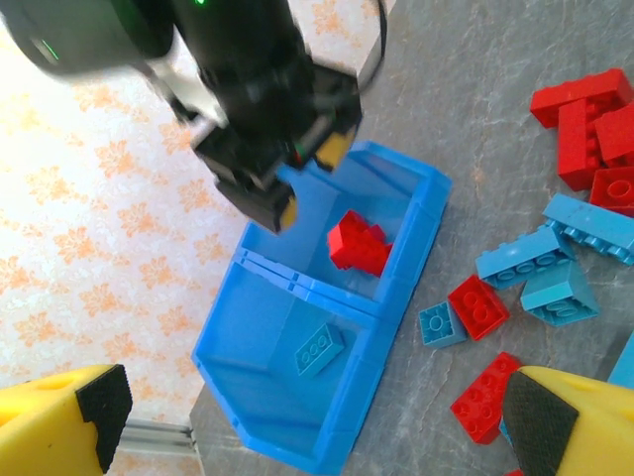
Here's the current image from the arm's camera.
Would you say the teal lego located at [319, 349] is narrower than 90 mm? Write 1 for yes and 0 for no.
1
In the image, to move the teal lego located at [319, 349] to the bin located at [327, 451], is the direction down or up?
Down.
